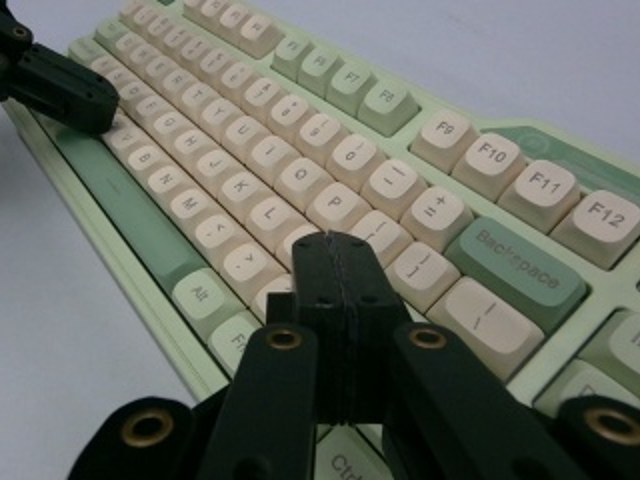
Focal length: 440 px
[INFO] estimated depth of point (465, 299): 13 cm
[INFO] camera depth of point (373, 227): 15 cm
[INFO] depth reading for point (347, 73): 18 cm
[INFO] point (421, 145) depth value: 16 cm
